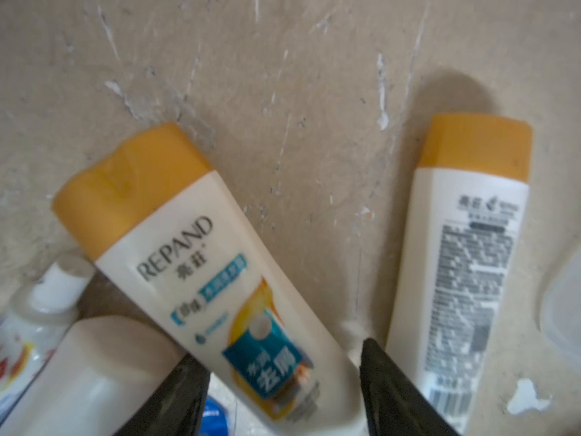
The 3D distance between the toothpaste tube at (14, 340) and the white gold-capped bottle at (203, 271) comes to 2 in.
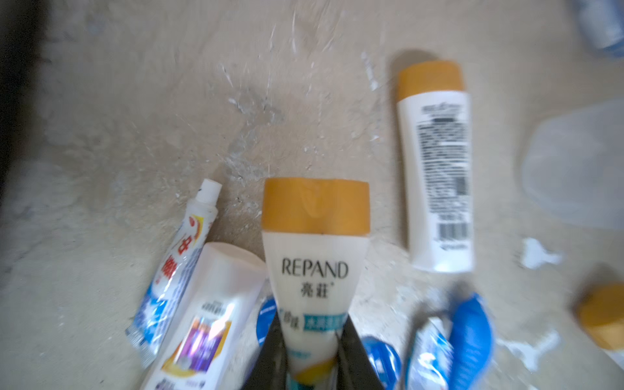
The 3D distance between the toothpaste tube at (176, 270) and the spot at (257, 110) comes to 4 in.
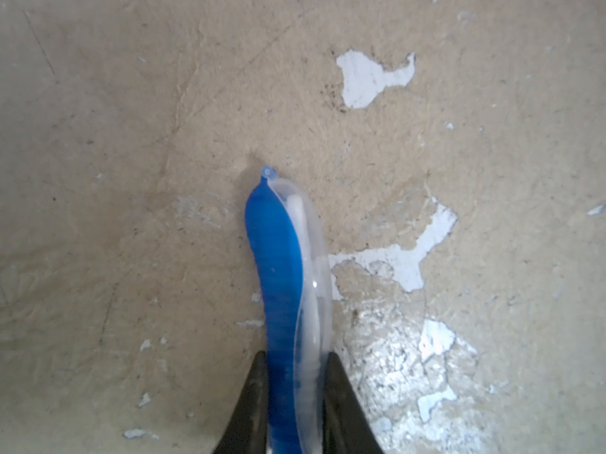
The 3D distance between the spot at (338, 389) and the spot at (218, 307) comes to 2 in.
